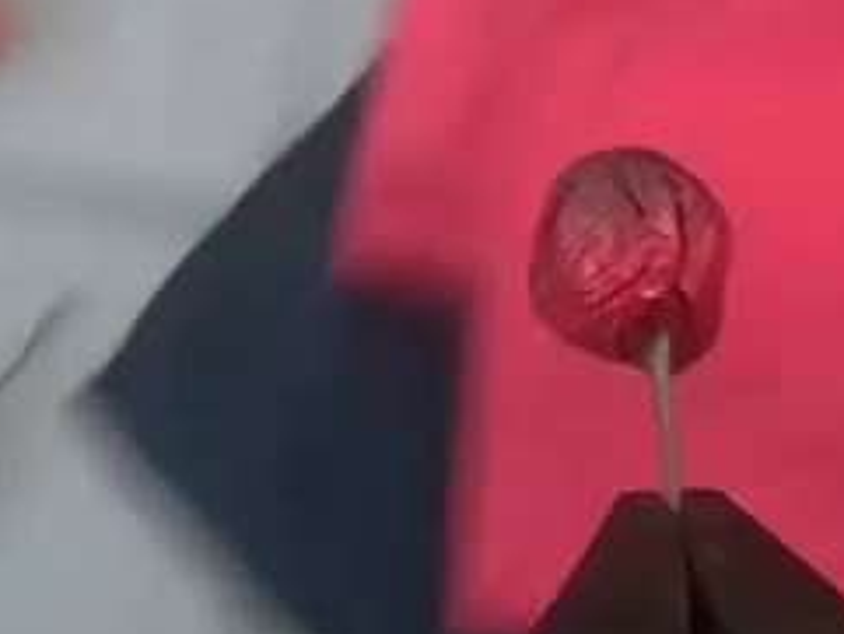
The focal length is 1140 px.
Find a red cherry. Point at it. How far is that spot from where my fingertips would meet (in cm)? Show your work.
Where the fingertips would meet: pixel (673, 535), depth ≈ 10.9 cm
Red cherry: pixel (632, 257), depth ≈ 11.0 cm
Forward = object depth − fingertip depth = 11.0 − 10.9 = 0.1 cm
Right of the fingertips ≈ -0.4 cm
Down from the fingertips ≈ -2.6 cm
Total distance = √(forward² + right² + down²) = √(0.1² + (-0.4)² + (-2.6)²) = 2.6 cm
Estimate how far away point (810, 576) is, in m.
0.084
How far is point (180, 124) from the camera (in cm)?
20.9
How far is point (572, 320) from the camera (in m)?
0.113
